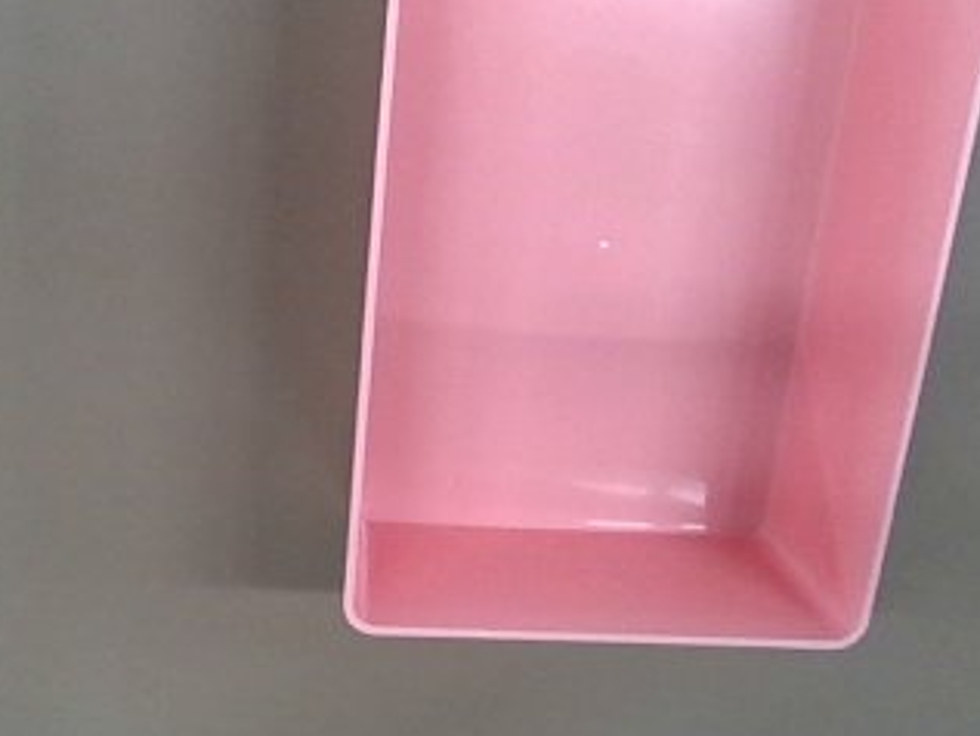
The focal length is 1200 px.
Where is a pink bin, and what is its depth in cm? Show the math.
Location: (678, 106)
Opposite edges: (373, 244), (937, 289)
Size in the image = √((937 − 373)² + (289 − 244)²) = 566 px
Real size ≈ 25.0 cm
Depth = focal length × real size ÷ size in the image = 1200 × 25.0 ÷ 566 = 53.0 cm
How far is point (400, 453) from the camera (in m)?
0.614
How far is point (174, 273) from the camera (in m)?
0.582
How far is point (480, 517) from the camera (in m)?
0.627
